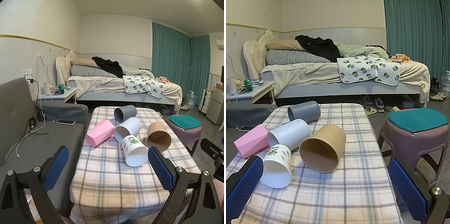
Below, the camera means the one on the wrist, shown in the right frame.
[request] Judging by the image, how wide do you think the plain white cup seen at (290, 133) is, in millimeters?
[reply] 68 millimeters
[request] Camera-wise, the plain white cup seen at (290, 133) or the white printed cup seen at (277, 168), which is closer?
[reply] the white printed cup
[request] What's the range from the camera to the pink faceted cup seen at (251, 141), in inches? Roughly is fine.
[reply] 14 inches
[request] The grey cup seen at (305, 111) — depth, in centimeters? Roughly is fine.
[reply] 50 centimeters
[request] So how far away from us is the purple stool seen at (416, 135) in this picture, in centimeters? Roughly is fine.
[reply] 49 centimeters
